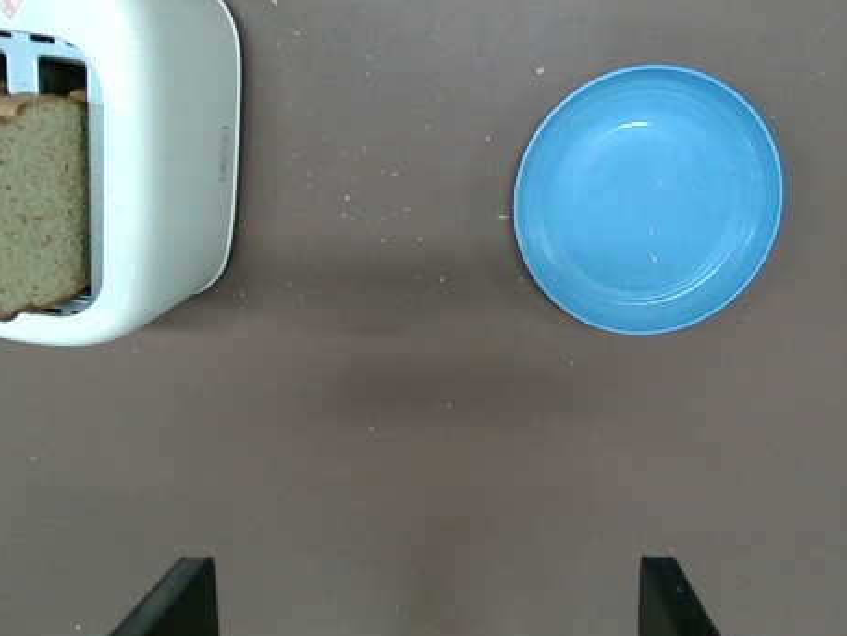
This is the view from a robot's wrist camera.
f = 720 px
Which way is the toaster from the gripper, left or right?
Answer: Left.
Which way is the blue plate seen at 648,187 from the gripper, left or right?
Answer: Right.
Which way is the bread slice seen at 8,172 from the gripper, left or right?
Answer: Left.
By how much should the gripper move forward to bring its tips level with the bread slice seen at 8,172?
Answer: 18.4cm.
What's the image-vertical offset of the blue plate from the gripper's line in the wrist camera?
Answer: Up: 11.5cm.
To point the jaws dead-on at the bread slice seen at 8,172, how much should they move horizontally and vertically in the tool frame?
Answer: Left: 21.3cm; up: 10.8cm.
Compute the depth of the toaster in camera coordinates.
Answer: 35.9cm.
